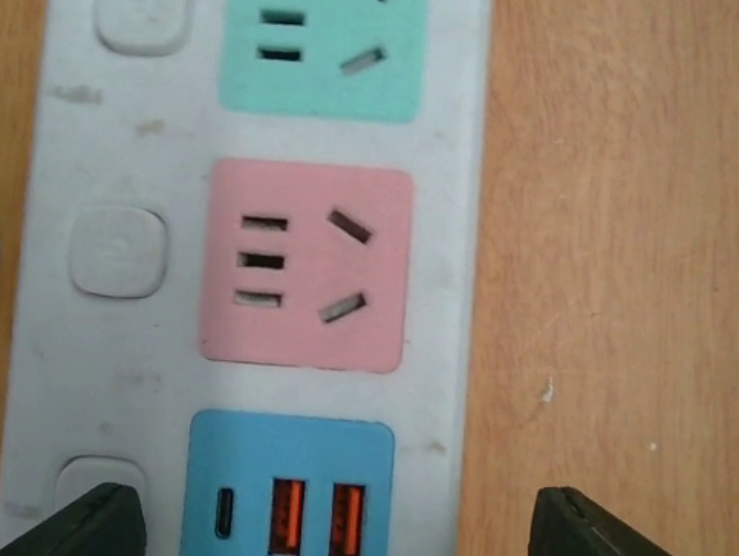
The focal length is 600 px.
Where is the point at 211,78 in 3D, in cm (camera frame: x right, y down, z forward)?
(-2.7, -3.4, 10.1)

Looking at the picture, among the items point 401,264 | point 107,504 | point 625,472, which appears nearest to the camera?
point 107,504

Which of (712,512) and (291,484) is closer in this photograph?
(291,484)

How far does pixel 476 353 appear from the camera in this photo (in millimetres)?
130

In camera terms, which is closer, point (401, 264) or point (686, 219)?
point (401, 264)

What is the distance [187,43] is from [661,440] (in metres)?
0.123

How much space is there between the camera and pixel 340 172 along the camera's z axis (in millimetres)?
101

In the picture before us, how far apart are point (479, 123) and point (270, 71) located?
0.037 metres

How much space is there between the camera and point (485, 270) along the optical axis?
13.1 centimetres

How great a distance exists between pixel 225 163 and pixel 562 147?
0.248 ft

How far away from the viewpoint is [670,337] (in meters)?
0.132

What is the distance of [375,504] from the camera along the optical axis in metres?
0.096

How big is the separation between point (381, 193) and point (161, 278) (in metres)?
0.039

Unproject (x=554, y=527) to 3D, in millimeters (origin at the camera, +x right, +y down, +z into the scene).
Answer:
(27, 36, 86)

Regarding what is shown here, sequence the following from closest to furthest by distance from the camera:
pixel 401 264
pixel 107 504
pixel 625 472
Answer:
pixel 107 504 → pixel 401 264 → pixel 625 472

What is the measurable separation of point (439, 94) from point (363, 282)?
3.4 centimetres

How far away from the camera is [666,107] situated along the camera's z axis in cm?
13.7

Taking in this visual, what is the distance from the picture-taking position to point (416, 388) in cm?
9.9

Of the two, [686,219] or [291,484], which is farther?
[686,219]

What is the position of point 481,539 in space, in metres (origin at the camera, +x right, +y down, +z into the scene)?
(0.024, 0.056, 0.126)

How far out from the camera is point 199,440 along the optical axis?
9.5 cm

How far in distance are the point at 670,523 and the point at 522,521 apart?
0.032m

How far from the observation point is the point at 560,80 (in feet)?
0.447
